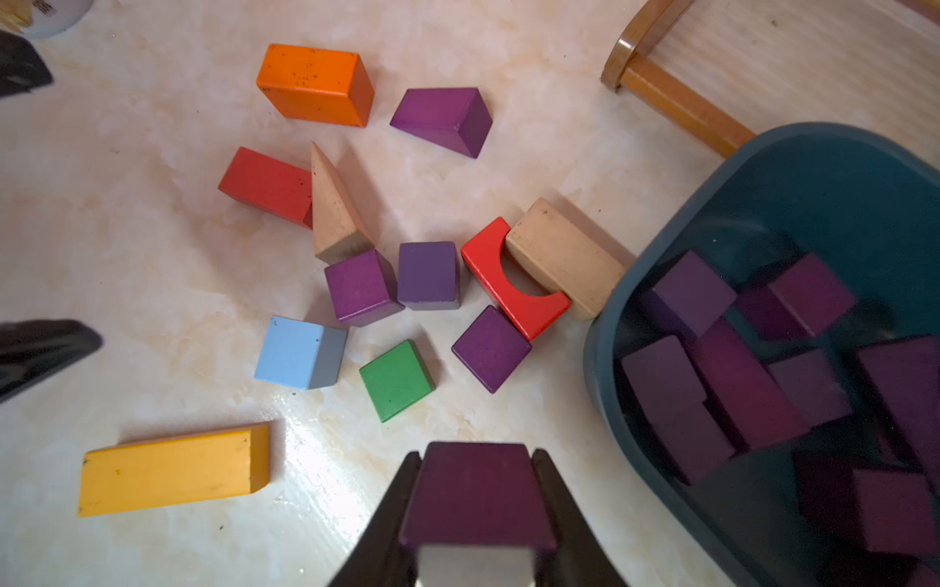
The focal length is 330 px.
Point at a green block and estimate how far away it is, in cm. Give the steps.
Position in the image: (396, 375)
Edge pixels: (370, 396), (424, 363)
Apparent size = sqrt((424 - 370)^2 + (396 - 363)^2) = 63 px
Physical size: about 3.2 cm
Depth = focal length * physical size / apparent size = 330 * 3.2 / 63 = 16.8 cm
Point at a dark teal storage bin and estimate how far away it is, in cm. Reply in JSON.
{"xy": [820, 188], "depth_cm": 15.6}
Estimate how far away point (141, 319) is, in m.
0.20
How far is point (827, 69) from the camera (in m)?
0.22
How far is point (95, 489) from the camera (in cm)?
16.8
